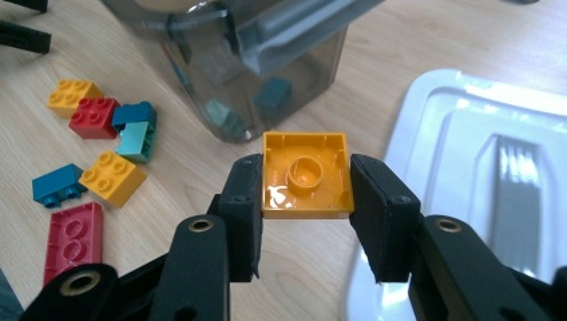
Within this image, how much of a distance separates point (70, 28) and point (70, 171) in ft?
0.723

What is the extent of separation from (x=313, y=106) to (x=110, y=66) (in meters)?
0.218

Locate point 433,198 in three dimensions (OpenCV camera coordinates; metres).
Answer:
(0.107, 0.026, 0.203)

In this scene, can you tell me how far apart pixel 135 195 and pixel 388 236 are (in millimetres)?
207

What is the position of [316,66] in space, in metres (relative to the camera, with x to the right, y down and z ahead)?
(0.025, -0.071, 0.216)

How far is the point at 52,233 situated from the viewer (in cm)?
20.3

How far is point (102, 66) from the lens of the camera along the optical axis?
0.991ft

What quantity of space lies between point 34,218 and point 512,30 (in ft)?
1.512

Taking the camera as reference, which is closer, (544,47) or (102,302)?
(102,302)

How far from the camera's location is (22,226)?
220 millimetres

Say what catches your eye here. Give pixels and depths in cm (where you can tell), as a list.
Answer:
- clear bin (229, 46)
- white lid (483, 181): 20.6 cm
- loose bricks (114, 179): 21.2 cm
- orange brick (305, 175): 10.5 cm

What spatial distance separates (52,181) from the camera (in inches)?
8.66

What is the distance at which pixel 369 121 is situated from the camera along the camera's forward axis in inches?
9.63

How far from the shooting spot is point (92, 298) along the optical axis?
0.052 meters

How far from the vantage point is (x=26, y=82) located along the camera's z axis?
0.983 feet

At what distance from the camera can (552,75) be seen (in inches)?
10.04

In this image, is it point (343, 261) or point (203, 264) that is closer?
point (203, 264)

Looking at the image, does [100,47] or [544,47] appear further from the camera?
[100,47]
